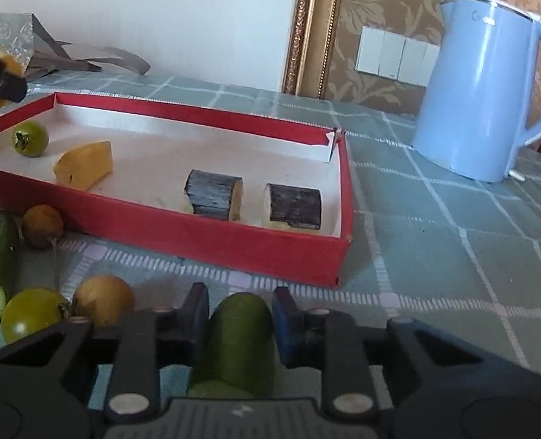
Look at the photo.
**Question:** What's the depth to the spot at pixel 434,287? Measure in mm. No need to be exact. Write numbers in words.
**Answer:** Two hundred thirty-eight millimetres

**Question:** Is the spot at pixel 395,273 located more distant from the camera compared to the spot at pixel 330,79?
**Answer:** No

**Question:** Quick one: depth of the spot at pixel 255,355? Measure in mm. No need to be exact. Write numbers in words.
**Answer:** One hundred sixteen millimetres

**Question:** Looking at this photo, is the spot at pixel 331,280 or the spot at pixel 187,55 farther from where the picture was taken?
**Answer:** The spot at pixel 187,55

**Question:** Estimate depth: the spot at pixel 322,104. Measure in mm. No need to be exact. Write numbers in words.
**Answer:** Six hundred sixteen millimetres

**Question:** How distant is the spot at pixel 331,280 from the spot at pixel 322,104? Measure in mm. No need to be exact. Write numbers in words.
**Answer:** Four hundred sixty-two millimetres

